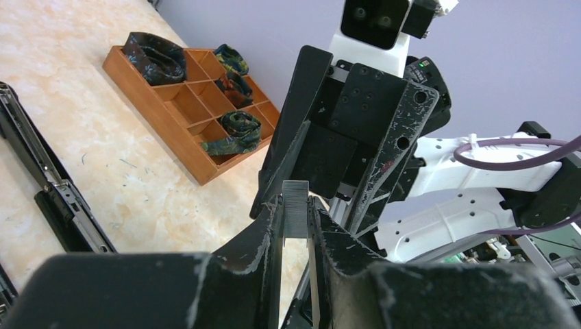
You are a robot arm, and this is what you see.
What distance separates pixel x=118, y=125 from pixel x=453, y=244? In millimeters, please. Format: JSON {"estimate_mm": 539}
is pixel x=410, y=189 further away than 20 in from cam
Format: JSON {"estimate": false}
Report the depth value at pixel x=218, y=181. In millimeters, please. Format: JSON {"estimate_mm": 533}
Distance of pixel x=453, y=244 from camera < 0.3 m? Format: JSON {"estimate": false}
